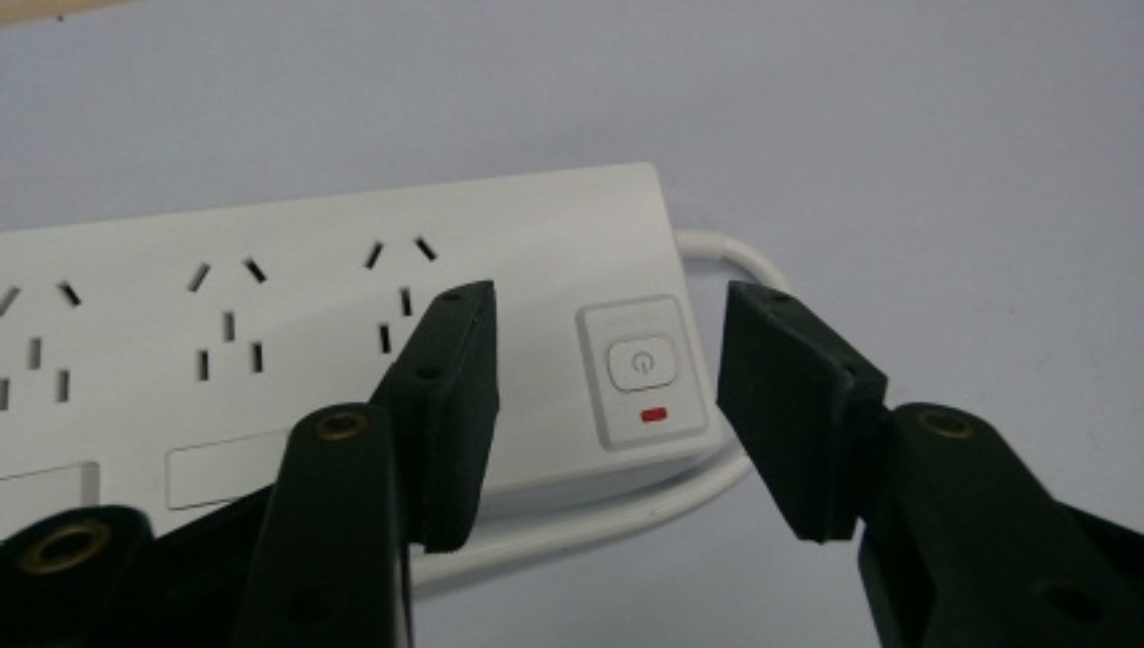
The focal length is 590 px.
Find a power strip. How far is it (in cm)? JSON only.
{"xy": [201, 322], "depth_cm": 14.6}
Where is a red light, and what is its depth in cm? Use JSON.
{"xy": [654, 414], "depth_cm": 15.0}
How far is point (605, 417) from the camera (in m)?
0.149
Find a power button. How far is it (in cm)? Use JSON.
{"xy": [640, 357], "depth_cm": 15.4}
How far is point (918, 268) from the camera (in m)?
0.202
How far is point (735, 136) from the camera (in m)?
0.208
